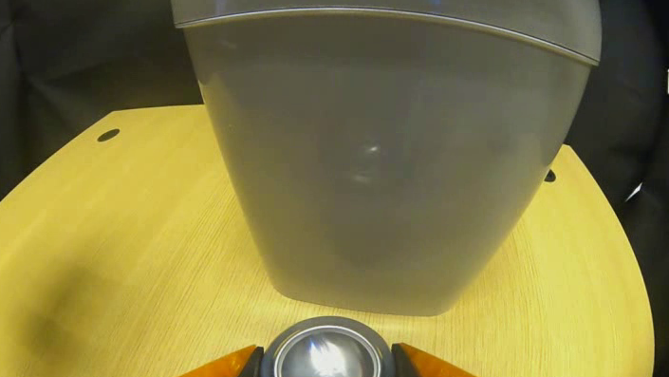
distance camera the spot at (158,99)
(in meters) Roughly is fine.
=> 0.56 meters.
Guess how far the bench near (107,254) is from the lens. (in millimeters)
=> 267 millimeters.
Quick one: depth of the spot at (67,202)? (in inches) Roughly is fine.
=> 13 inches.
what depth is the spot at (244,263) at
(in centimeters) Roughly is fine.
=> 27 centimeters.
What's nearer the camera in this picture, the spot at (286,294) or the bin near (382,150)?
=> The bin near (382,150).
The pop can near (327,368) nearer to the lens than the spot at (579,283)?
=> Yes.
